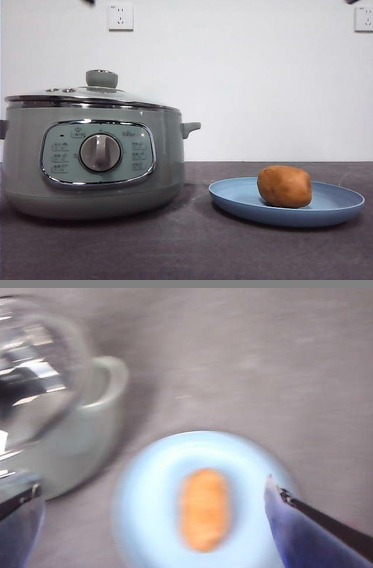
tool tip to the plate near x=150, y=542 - 27.1 centimetres
